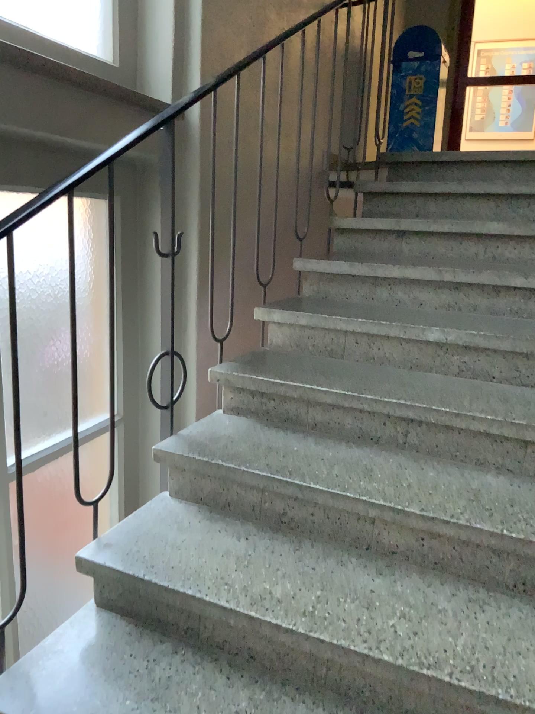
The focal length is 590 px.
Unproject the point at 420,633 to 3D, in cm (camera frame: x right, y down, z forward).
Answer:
(31, 58, 121)

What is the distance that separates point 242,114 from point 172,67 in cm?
33

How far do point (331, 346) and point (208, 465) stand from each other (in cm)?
66

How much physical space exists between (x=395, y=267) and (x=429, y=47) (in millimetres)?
3250

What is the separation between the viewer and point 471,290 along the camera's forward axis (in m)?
2.16

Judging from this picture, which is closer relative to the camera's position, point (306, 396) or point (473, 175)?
point (306, 396)

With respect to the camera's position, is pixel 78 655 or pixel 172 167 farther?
pixel 172 167

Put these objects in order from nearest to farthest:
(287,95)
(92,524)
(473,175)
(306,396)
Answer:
(92,524)
(306,396)
(287,95)
(473,175)

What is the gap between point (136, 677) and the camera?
1281 millimetres

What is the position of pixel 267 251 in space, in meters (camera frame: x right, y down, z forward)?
(0.00, -0.38, 2.33)

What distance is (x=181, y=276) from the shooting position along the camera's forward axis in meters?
2.33

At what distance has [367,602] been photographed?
1.30 meters

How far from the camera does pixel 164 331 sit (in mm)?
2354

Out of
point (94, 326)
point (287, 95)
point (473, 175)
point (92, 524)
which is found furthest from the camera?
point (473, 175)

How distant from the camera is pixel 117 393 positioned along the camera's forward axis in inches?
64.6

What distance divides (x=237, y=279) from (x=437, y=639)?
5.60 ft

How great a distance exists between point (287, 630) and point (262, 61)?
5.99 feet

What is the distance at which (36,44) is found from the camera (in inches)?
58.6

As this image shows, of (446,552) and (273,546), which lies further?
(273,546)

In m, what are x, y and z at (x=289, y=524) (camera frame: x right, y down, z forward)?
(0.06, 0.46, 1.56)

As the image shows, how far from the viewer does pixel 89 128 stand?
5.73ft

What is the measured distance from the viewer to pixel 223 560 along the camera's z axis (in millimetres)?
1440

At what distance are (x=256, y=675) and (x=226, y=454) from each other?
58cm
